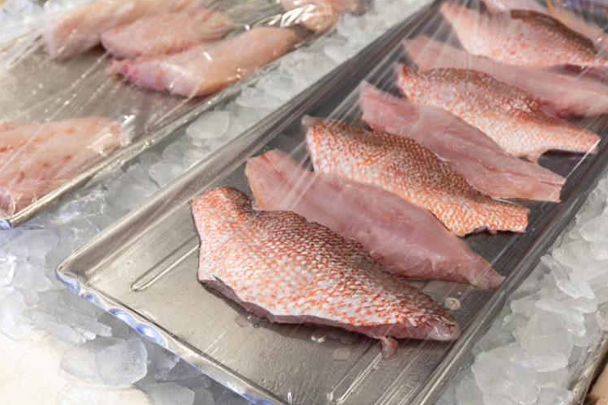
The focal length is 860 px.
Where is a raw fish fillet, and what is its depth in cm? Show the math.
Location: (307, 275)
Opposite edges: (194, 219), (455, 337)
Span in the image = √((455 - 194)² + (337 - 219)²) = 286 px
Actual span ≈ 25.9 cm
Distance from the camera = focal length · actual span / span in the image = 860 · 25.9 / 286 = 77.9 cm
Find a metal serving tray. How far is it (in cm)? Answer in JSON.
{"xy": [334, 357], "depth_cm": 75.1}
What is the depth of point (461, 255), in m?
0.82
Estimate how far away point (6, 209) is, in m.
0.87
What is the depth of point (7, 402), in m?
0.74
